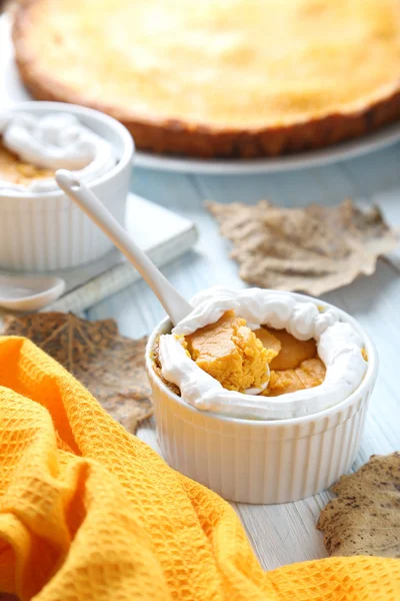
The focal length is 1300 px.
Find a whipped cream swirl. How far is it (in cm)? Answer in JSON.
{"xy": [276, 317], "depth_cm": 55.6}
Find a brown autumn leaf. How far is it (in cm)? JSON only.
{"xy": [304, 243], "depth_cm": 69.7}
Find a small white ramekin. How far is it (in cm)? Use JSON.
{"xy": [262, 443], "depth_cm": 51.4}
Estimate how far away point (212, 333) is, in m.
0.538
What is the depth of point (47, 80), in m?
0.789
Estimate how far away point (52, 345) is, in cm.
61.5
